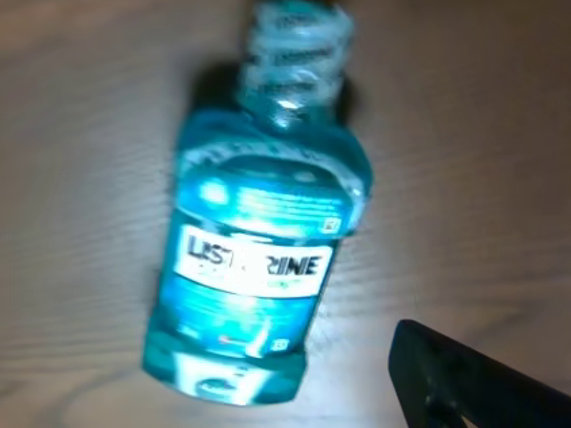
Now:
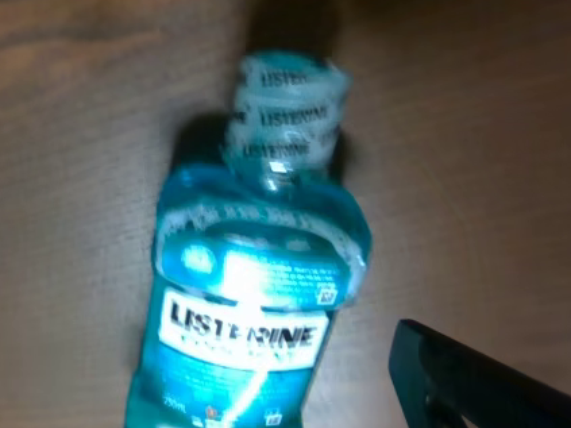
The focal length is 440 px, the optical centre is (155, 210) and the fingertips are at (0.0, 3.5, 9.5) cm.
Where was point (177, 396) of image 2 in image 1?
[192, 323]
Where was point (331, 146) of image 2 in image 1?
[337, 87]
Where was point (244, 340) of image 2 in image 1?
[253, 268]
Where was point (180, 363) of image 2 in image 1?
[195, 292]
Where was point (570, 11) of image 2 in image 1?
out of view
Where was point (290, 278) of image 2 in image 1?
[297, 207]
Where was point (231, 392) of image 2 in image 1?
[241, 318]
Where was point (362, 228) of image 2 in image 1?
[363, 164]
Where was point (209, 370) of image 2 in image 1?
[222, 298]
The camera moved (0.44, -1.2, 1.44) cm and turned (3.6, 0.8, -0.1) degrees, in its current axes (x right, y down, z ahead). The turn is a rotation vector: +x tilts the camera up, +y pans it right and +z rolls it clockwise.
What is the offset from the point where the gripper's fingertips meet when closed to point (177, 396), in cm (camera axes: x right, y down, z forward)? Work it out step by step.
In image 1: (192, 323)
Lens distortion: small
Without the rotation = (192, 323) rotated by (-3.6, -0.8, 0.1) degrees = (186, 353)
Shift in y = 353 − 396 = -43 px
Pixels from centre = 353 − 210 = 143 px
Depth = (focal length × move down − pixels from centre × move ahead) ÷ shift = (440 × (-1.2) − 143 × 1.44) ÷ (-43) = (-528 − 205.92) ÷ (-43) = -733.92 ÷ (-43) = 17.1 cm
Right of the camera = (x − centre x) × depth ÷ focal length = (177 − 155) × 17.1 ÷ 440 = 0.9 cm
Down from the camera = (y − centre y) × depth ÷ focal length = (396 − 210) × 17.1 ÷ 440 = 7.2 cm
Offset = (right, down, depth) − fingertips = (0.9, 7.2, 17.1) − (0.0, 3.5, 9.5) = (0.9, 3.7, 7.6) cm
Between the fingers? no
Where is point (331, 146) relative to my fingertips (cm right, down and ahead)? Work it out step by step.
In image 1: (337, 87)
Lens distortion: small
Without the rotation = (337, 87) rotated by (-3.6, -0.8, 0.1) degrees = (327, 117)
Shift in y = 117 − 146 = -29 px
Pixels from centre = 117 − 210 = -93 px
Depth = (focal length × move down − pixels from centre × move ahead) ÷ shift = (440 × (-1.2) − (-93) × 1.44) ÷ (-29) = (-528 − (-133.92)) ÷ (-29) = -394.08 ÷ (-29) = 13.6 cm
Right of the camera = (x − centre x) × depth ÷ focal length = (331 − 155) × 13.6 ÷ 440 = 5.4 cm
Down from the camera = (y − centre y) × depth ÷ focal length = (146 − 210) × 13.6 ÷ 440 = -2.0 cm
Offset = (right, down, depth) − fingertips = (5.4, -2.0, 13.6) − (0.0, 3.5, 9.5) = (5.4, -5.5, 4.1) cm
Between the fingers? no
